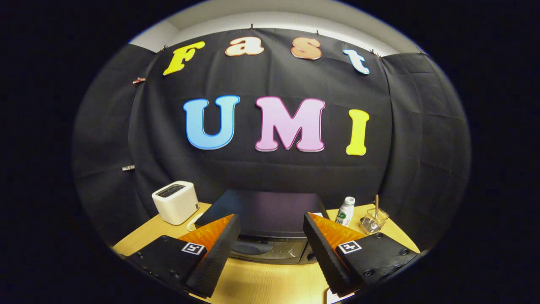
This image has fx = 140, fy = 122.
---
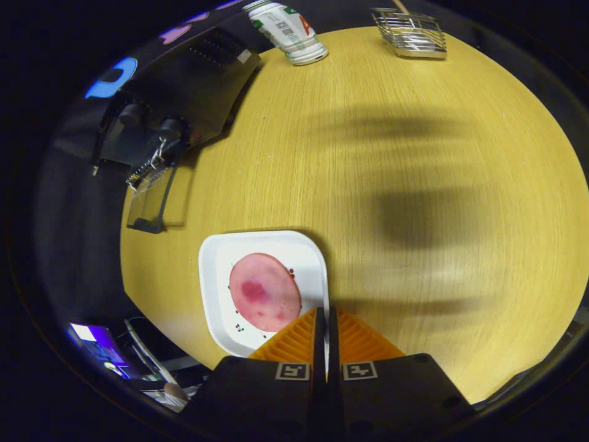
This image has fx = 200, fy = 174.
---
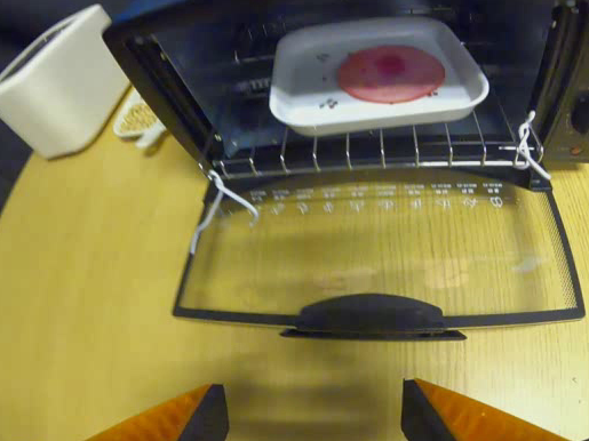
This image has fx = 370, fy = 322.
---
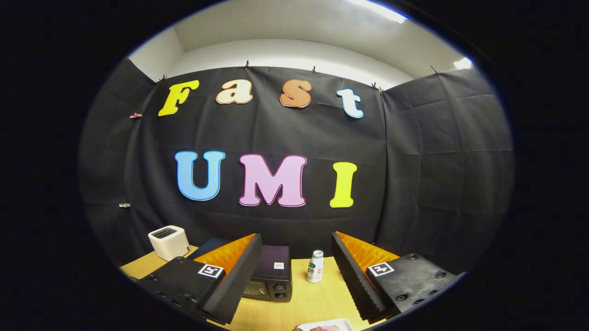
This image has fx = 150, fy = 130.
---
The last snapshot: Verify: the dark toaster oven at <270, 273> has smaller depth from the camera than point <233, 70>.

yep

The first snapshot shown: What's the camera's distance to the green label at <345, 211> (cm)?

~38.7 cm

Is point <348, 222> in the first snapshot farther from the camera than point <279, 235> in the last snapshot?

nope

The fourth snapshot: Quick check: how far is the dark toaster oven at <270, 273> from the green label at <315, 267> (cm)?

~18.7 cm

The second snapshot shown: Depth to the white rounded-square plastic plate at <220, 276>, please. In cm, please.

~20.9 cm

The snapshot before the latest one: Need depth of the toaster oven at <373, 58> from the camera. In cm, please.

~25.4 cm

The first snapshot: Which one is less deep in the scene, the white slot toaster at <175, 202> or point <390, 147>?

the white slot toaster at <175, 202>

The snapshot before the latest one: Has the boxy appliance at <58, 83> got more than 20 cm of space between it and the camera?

yep

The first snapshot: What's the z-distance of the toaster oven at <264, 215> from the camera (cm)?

~32.1 cm

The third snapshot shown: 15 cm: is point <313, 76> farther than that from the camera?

yep

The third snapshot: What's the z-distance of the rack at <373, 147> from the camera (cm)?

~25.2 cm

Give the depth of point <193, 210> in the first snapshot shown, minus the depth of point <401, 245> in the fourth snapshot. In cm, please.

-17.3 cm

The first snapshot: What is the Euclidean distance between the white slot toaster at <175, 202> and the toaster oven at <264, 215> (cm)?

~38.0 cm

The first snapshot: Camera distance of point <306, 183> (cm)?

~73.3 cm

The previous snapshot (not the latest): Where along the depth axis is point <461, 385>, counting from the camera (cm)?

~19.9 cm

